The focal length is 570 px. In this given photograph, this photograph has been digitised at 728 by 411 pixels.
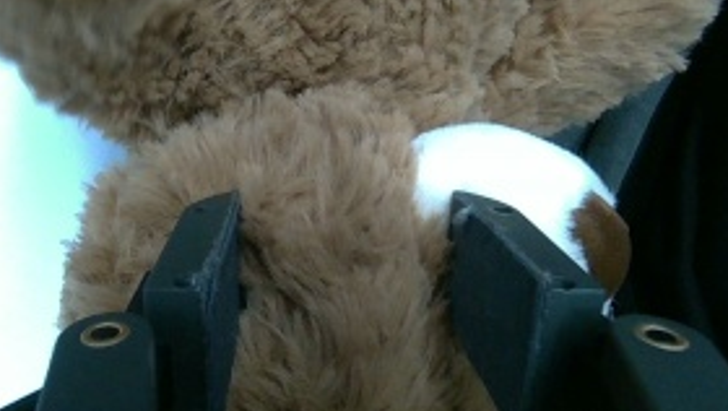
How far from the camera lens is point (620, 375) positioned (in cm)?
6.3

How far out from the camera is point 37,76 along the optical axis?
11.8 centimetres

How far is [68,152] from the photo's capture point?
200mm

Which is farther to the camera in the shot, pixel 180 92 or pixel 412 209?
pixel 180 92

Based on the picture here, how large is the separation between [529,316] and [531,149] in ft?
0.140

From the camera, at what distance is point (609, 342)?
6.7 centimetres

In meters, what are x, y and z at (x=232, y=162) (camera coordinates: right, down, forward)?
(-0.024, -0.008, 0.099)

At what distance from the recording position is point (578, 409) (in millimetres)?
72

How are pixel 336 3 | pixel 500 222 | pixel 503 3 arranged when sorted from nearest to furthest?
pixel 500 222 → pixel 336 3 → pixel 503 3

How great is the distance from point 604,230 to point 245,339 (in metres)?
0.062

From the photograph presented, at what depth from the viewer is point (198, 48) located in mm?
116

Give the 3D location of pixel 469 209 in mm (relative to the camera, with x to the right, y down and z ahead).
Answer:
(16, 1, 92)

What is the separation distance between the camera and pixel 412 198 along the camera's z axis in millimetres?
98

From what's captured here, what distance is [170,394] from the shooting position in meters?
0.067

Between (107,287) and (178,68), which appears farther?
(178,68)

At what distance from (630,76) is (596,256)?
0.083 metres

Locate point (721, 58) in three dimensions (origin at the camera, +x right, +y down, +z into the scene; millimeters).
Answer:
(172, -71, 294)

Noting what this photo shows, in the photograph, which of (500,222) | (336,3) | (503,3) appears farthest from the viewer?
(503,3)

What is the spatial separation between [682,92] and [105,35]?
11.57 inches

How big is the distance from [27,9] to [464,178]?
89 millimetres

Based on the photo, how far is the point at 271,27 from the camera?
11.6 cm
